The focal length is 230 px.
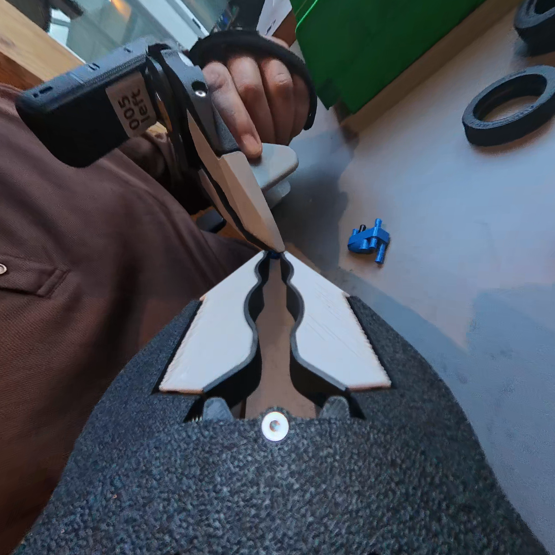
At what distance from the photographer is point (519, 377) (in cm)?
10.2

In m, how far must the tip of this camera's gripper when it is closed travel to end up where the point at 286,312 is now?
0.08

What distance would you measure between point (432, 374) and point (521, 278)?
0.306ft

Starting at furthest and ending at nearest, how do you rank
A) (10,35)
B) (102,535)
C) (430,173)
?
(10,35) → (430,173) → (102,535)

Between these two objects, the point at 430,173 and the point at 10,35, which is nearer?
the point at 430,173

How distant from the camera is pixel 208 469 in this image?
0.147 feet

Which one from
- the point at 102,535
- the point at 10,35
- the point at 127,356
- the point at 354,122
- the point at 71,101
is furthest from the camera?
the point at 10,35

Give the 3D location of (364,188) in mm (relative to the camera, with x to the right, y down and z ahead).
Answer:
(79, -82, 214)

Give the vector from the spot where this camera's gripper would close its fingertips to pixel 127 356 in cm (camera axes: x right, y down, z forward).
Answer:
(-12.5, 8.0, 4.2)

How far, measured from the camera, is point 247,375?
2.72 inches

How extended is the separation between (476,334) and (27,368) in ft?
0.91

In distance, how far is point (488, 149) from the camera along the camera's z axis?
0.15 metres

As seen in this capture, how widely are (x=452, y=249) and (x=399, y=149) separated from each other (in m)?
0.11

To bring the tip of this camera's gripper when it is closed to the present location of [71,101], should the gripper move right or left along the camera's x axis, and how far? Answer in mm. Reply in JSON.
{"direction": "left", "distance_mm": 126}

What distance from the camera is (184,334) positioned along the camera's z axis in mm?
79

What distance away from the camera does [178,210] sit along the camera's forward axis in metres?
0.29

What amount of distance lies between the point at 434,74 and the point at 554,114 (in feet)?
0.39

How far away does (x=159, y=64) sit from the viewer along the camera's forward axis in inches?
5.68

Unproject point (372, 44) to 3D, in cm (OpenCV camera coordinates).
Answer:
(8.9, -21.7, 21.7)

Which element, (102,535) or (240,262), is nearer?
(102,535)

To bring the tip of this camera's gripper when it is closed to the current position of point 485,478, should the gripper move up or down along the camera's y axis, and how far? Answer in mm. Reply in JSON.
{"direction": "down", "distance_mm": 55}

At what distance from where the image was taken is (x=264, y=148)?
15.9 centimetres

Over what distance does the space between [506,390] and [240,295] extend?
0.411 feet

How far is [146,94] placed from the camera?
0.17 metres

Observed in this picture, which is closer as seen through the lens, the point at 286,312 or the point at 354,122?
the point at 286,312

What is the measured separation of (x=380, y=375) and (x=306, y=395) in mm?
24

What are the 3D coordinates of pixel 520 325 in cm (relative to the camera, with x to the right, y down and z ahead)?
(11.3, 2.2, 10.9)
